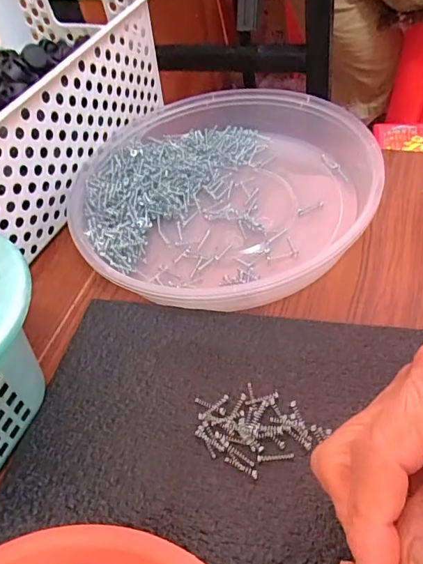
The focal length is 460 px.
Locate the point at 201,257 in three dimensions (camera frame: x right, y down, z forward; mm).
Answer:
(-7, -18, 351)

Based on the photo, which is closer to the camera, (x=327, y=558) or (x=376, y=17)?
(x=327, y=558)

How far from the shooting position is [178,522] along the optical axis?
22.8 cm

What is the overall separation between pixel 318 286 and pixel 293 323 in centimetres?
4.0

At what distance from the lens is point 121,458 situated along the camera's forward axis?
255 mm

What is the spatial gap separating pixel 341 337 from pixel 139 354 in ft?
0.426

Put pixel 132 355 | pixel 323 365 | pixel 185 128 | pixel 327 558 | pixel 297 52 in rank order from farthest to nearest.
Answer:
pixel 297 52, pixel 185 128, pixel 132 355, pixel 323 365, pixel 327 558

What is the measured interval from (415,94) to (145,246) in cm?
66.7

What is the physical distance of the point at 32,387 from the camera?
10.89 inches

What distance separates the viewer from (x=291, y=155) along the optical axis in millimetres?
419

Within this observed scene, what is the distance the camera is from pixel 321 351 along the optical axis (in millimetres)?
277

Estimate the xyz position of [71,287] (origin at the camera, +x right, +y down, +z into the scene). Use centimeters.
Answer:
(-10.7, 0.5, 36.2)

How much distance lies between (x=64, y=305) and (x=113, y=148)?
0.502ft

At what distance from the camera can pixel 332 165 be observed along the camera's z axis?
0.390 metres

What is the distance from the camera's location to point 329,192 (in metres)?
0.371

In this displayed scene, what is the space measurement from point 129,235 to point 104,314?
0.071 metres

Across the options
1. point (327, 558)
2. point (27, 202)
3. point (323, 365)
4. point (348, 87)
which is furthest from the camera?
point (348, 87)

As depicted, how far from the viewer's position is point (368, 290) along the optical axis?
31.1cm

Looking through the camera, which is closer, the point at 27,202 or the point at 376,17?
the point at 27,202

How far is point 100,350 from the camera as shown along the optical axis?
30.6cm

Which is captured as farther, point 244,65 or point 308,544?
point 244,65

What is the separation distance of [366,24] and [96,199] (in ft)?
1.932

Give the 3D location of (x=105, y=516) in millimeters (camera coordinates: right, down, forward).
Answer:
(-55, 123, 237)
